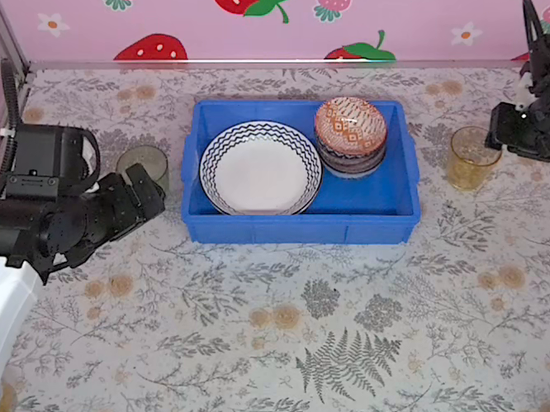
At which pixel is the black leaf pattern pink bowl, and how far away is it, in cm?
(355, 172), 99.4 cm
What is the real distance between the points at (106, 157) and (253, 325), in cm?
42.0
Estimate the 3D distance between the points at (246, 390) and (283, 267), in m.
0.194
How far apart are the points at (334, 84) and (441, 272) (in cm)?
43.3
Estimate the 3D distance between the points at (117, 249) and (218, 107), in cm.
29.1
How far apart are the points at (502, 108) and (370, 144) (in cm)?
21.4
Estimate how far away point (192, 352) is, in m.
0.873
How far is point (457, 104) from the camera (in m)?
1.181
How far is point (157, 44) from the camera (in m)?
1.251
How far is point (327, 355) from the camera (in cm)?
87.1
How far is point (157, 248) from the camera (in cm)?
98.4
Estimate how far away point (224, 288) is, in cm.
93.8
